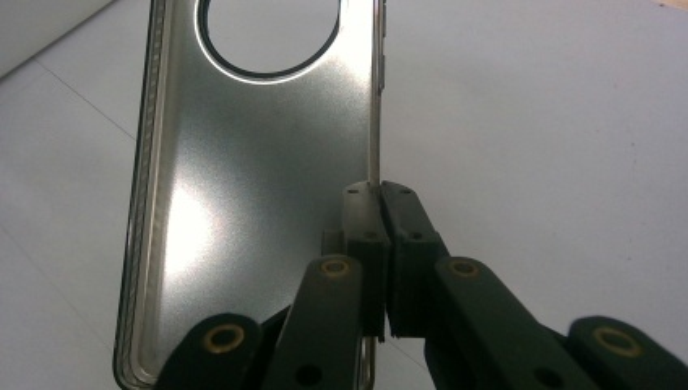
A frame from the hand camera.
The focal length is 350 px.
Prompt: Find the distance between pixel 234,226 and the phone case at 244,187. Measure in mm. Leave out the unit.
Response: 12

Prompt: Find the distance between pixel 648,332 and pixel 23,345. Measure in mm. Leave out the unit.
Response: 320

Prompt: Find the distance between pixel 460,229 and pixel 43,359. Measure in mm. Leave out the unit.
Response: 234

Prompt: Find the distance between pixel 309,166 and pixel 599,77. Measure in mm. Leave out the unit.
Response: 230

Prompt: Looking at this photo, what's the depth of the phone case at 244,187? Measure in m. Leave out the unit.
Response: 0.106

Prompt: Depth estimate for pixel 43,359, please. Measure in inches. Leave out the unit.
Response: 7.3

